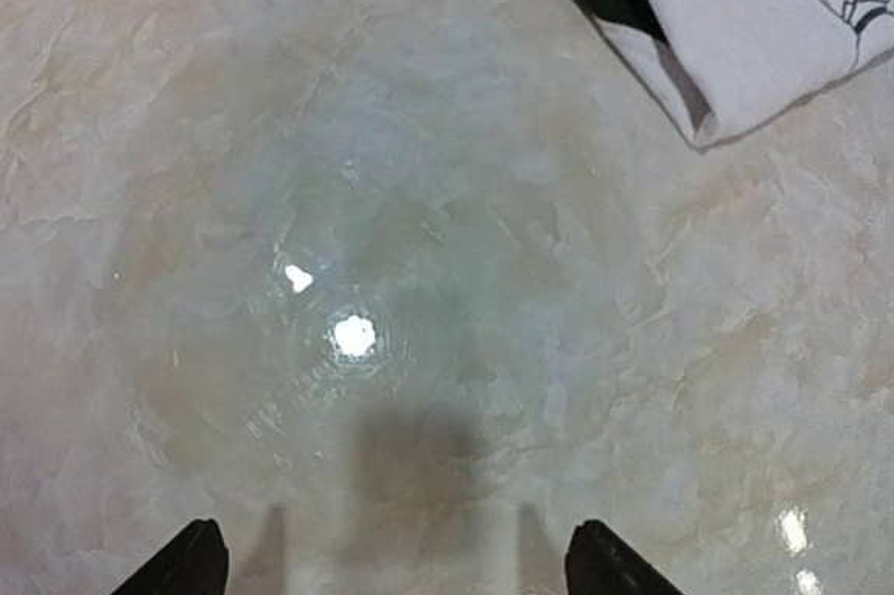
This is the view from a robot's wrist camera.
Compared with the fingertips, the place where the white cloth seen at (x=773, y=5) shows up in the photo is higher.
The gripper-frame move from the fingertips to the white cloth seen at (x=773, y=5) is 6.1 inches to the right, 4.8 inches up and 5.2 inches forward.
